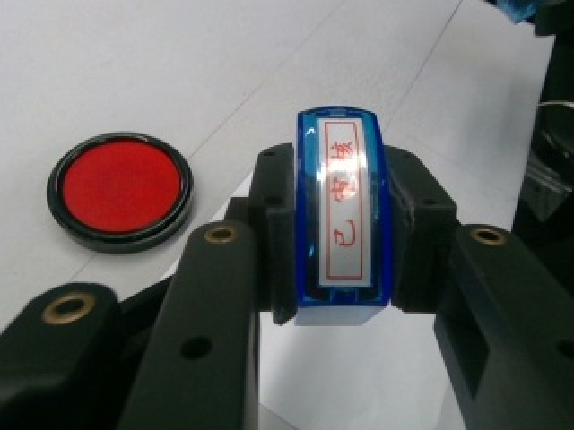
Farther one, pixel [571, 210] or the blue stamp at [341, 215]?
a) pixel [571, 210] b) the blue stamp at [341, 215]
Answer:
a) pixel [571, 210]
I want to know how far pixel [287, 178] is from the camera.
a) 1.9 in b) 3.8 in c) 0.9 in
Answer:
b) 3.8 in
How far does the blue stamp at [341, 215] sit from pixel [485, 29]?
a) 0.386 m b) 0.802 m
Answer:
a) 0.386 m
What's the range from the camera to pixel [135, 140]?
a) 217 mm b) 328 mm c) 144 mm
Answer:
a) 217 mm
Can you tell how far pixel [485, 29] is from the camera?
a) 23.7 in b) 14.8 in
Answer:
b) 14.8 in
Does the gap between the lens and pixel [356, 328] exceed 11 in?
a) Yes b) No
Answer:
b) No
